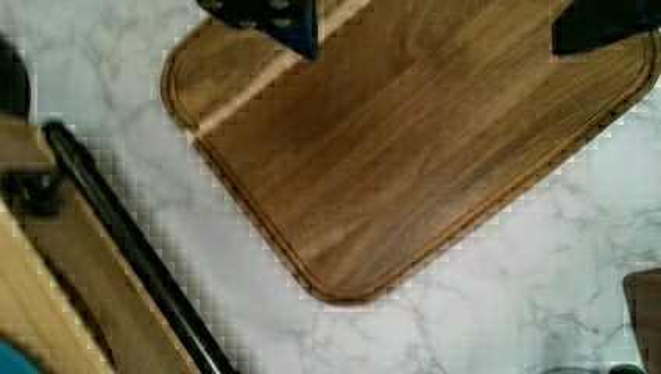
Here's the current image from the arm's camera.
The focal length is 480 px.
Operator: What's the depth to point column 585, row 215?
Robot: 0.428 metres
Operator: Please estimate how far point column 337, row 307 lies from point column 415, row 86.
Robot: 0.215 metres
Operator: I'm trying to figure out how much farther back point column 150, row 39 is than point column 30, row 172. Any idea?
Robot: 0.100 metres
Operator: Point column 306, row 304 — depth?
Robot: 0.444 metres
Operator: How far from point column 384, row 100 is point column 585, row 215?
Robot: 0.206 metres
